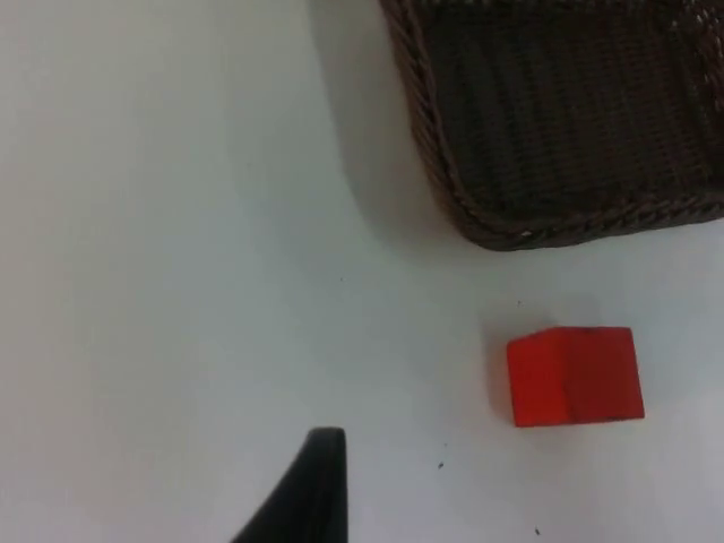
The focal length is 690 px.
Query: From where this photo was taken, how far away is point (191, 445) (cm)?
Result: 32.5 cm.
Query: Roughly how far is the red cube at (576, 377) from point (117, 313) in the actual scene (cm)?
Result: 22.7 cm.
Query: Point (17, 518) — depth (cm)?
Result: 29.4 cm.
